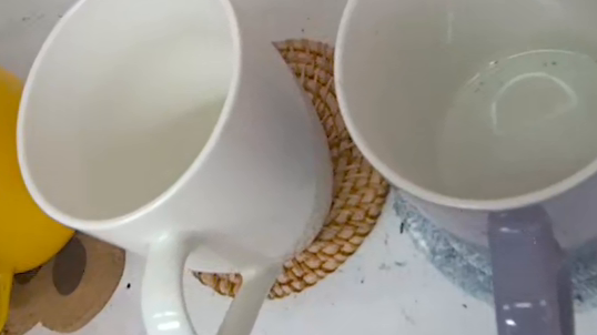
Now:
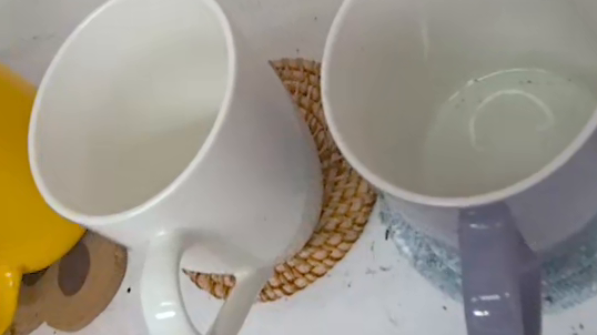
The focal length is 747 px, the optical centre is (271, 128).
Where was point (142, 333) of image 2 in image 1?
[143, 334]
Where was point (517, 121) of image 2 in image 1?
[541, 106]
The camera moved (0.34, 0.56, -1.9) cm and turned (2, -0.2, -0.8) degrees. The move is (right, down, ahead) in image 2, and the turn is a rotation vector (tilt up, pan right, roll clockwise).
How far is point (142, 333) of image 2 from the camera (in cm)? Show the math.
Match in image 1: (143, 334)
Lens distortion: small, but non-square pixels can throw off triangulation
Estimated depth ≈ 33.8 cm
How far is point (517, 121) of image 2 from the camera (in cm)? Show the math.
Match in image 1: (541, 106)
Lens distortion: small
Without the rotation = (541, 106) rotated by (-2, 0.2, 0.8) degrees = (544, 136)
Disparity in x = 544 - 517 = 27 px
Pixels from centre = 544 - 271 = 273 px
Depth = (focal length × move right - pixels from centre × move ahead) / disparity = (747 × 0.34 - 273 × (-1.9)) / 27 = (253.98 - (-518.7)) / 27 = 772.68 / 27 = 28.6 cm
